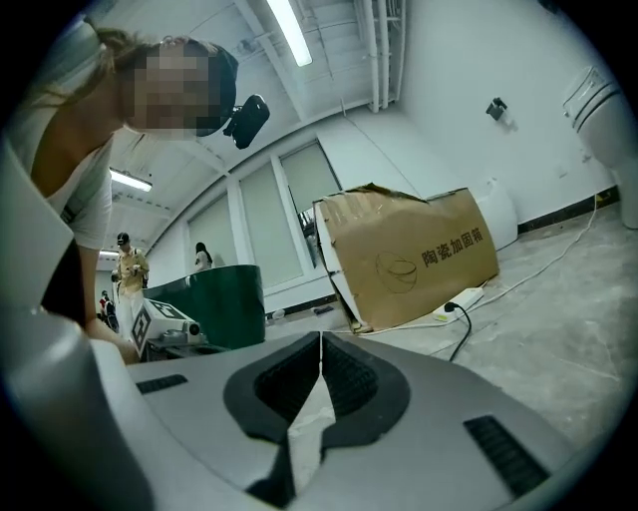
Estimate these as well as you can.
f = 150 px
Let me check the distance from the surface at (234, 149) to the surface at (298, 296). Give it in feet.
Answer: Approximately 9.1 feet
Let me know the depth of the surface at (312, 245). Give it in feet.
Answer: Approximately 7.1 feet
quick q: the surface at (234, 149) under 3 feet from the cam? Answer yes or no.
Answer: No
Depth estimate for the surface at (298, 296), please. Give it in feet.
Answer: Approximately 6.3 feet
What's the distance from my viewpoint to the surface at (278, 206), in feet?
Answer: Approximately 7.4 feet
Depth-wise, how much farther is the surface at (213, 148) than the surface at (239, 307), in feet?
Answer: Approximately 3.8 feet
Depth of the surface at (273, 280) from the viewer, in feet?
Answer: Approximately 7.1 feet
